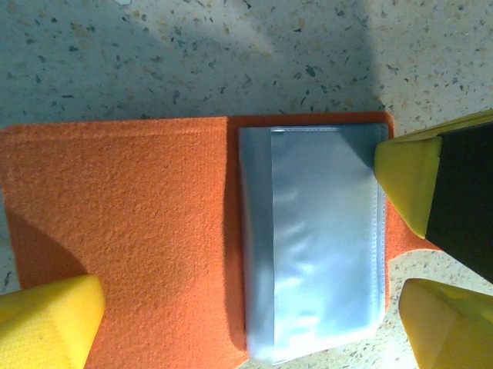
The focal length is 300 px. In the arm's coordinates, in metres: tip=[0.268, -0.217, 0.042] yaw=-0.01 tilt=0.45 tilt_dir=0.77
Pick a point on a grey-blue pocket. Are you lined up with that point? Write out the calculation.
Grey-blue pocket: at (316, 246)
Where the gripper would land: (229, 262)
Gap right in the picture ≈ 0.034 m
Gap up in the picture ≈ 0.005 m
Picture right, in the arm's axes = (cos(yaw), sin(yaw)) = (cos(-0.01), sin(-0.01)) = (1.000, -0.010)
Picture up, in the arm's axes = (-sin(yaw), cos(yaw)) = (0.010, 1.000)
Move = gap right × picture right + gap up × picture up = 0.034 × (1.000, -0.010) + 0.005 × (0.010, 1.000) = (0.034, 0.005) m
Goal = tip + move = (0.268, -0.217) + (0.034, 0.005) = (0.302, -0.212) m
Distance to move = √(0.034² + 0.005²) = 0.034 m
Lined up (within 0.02 m)? 0.034 ≥ 0.02, so no
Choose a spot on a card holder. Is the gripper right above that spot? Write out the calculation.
Card holder: at (131, 231)
Where the gripper would land: (229, 262)
Gap right in the picture ≈ -0.035 m
Gap up in the picture ≈ 0.017 m
Picture right, in the arm's axes = (cos(yaw), sin(yaw)) = (cos(-0.01), sin(-0.01)) = (1.000, -0.010)
Picture up, in the arm's axes = (-sin(yaw), cos(yaw)) = (0.010, 1.000)
Move = gap right × picture right + gap up × picture up = -0.035 × (1.000, -0.010) + 0.017 × (0.010, 1.000) = (-0.035, 0.017) m
Goal = tip + move = (0.268, -0.217) + (-0.035, 0.017) = (0.233, -0.200) m
Distance to move = √((-0.035)² + 0.017²) = 0.039 m
Lined up (within 0.02 m)? 0.039 ≥ 0.02, so no
